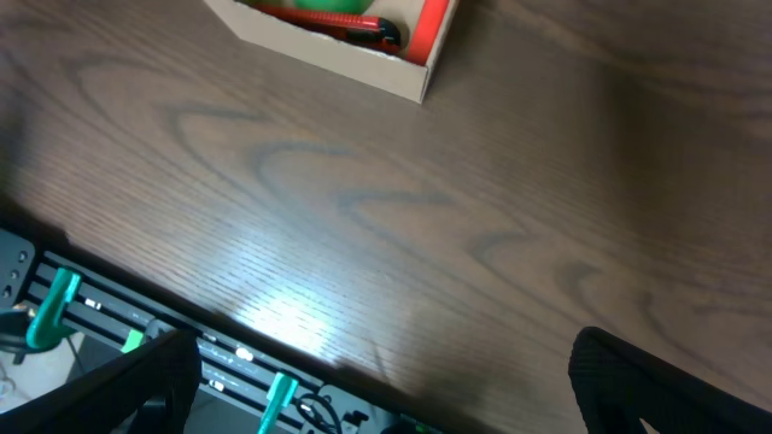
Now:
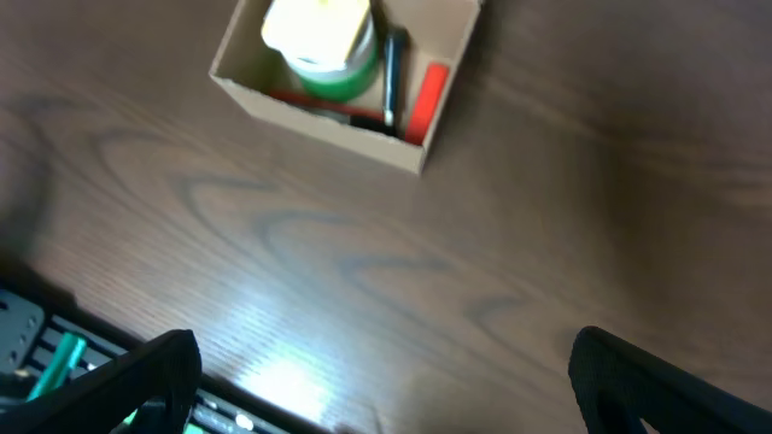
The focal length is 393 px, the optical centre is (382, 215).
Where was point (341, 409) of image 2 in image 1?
[340, 342]
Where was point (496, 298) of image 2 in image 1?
[498, 233]
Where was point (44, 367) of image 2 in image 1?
[40, 301]
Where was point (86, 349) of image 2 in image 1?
[81, 284]
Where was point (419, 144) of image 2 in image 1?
[422, 64]
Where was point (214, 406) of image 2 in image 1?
[213, 340]
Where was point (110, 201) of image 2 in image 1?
[94, 133]
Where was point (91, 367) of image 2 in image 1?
[88, 302]
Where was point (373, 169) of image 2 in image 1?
[372, 97]
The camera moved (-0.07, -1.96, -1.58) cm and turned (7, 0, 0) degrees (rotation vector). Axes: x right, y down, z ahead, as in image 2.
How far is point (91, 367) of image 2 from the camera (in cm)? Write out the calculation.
Match in image 1: (88, 302)
Lens distortion: small
Without the rotation = (88, 302) rotated by (-7, 0, 0) degrees = (78, 354)
Disparity in x = 78 − 91 = -13 px
Pixels from centre = 78 − 382 = -304 px
Depth = (focal length × move right − pixels from centre × move ahead) ÷ disparity = (393 × (-0.07) − (-304) × (-1.58)) ÷ (-13) = (-27.51 − 480.32) ÷ (-13) = -507.83 ÷ (-13) = 39.1 cm
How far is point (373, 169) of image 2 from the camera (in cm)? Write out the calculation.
Match in image 1: (372, 97)
Lens distortion: small
Without the rotation = (372, 97) rotated by (-7, 0, 0) degrees = (372, 148)
Disparity in y = 148 − 169 = -21 px
Pixels from centre = 148 − 215 = -67 px
Depth = (focal length × move down − pixels from centre × move ahead) ÷ disparity = (393 × (-1.96) − (-67) × (-1.58)) ÷ (-21) = (-770.28 − 105.86) ÷ (-21) = -876.14 ÷ (-21) = 41.7 cm
